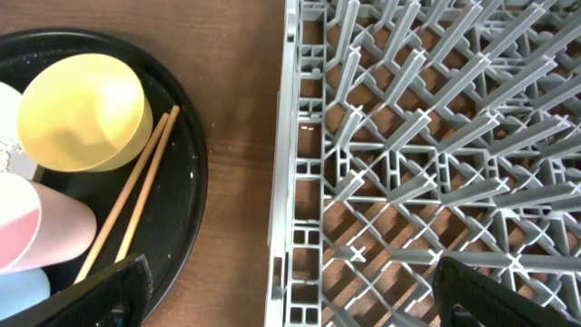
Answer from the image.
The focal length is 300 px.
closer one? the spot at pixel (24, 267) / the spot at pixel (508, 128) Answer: the spot at pixel (24, 267)
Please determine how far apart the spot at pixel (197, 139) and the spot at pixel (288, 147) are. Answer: 13.1 centimeters
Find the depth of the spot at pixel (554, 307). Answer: 25.9 centimeters
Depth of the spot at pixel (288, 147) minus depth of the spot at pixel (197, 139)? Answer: -9.1 centimeters
